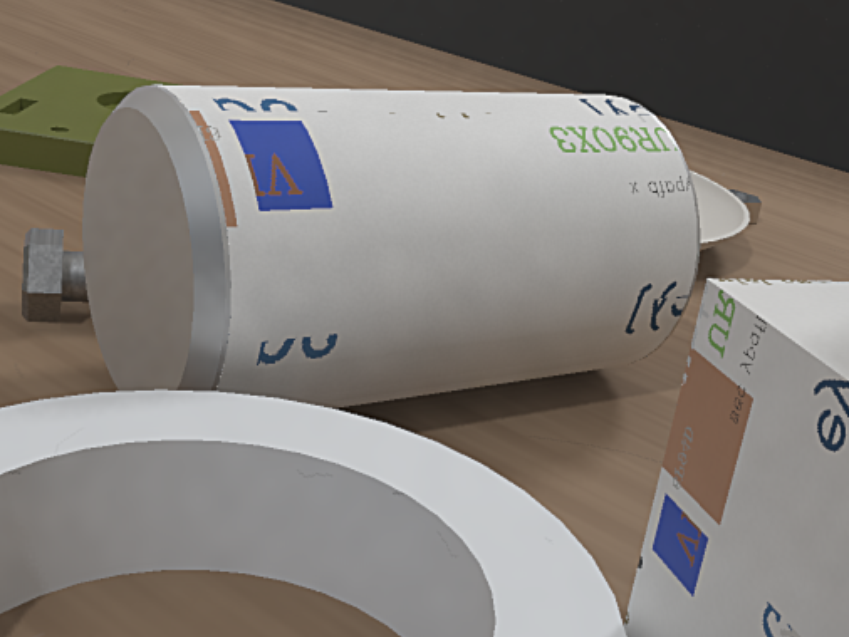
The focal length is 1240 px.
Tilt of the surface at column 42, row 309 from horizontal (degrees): 60 degrees
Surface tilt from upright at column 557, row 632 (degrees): 90 degrees
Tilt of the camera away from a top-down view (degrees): 68 degrees
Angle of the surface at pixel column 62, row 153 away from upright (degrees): 0 degrees
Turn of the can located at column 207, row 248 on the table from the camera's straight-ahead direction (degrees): 55 degrees
